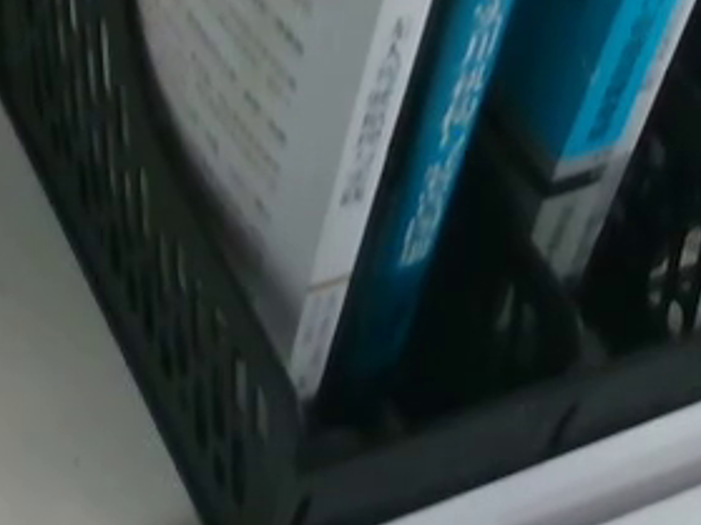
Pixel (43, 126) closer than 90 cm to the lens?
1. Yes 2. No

1

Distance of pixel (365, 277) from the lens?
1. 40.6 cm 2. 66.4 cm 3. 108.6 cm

1

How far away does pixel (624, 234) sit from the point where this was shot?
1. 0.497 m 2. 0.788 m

1

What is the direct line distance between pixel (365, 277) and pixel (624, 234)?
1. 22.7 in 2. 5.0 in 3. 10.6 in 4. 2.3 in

2

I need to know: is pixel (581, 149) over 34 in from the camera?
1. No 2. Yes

1

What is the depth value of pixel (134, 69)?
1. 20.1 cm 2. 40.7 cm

2

